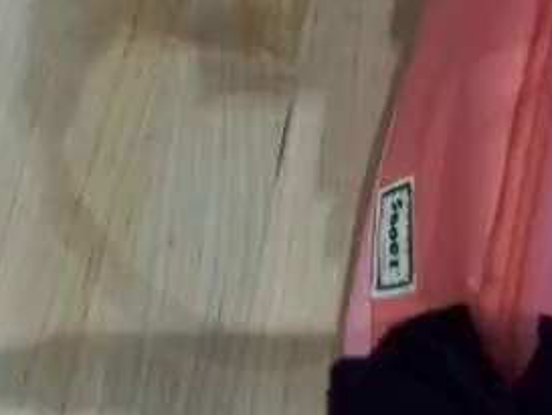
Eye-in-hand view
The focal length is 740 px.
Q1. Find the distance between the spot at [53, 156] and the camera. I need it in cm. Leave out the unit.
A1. 28.0

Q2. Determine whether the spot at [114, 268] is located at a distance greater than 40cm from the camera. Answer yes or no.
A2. No

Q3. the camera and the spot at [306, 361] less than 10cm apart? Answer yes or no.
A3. No

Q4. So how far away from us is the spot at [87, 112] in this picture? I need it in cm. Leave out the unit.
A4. 28.6

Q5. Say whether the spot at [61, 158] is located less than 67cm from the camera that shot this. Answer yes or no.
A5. Yes

